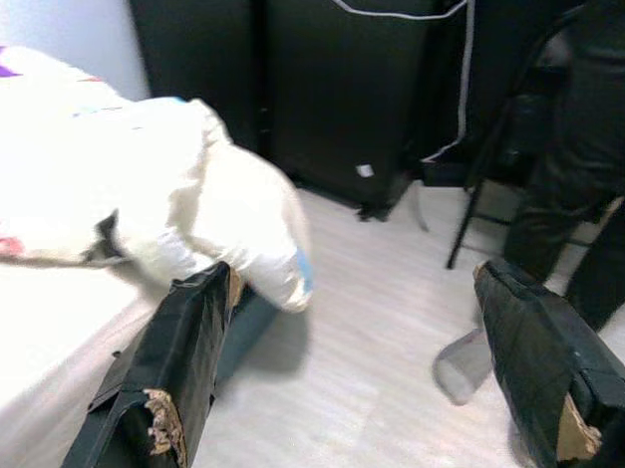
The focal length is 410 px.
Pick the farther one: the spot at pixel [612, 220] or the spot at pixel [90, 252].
The spot at pixel [612, 220] lies farther out.
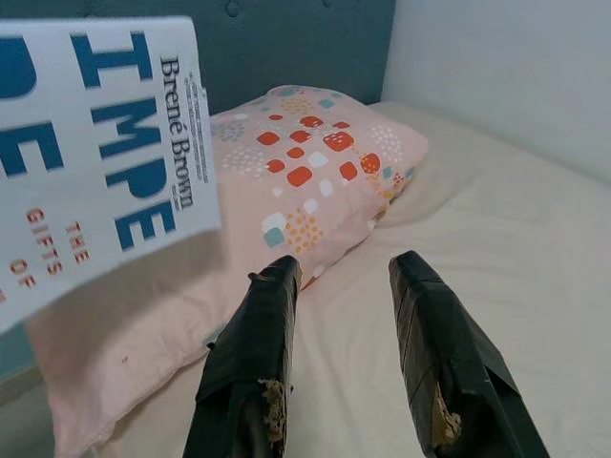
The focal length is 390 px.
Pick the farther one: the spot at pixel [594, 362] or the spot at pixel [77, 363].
The spot at pixel [594, 362] lies farther out.
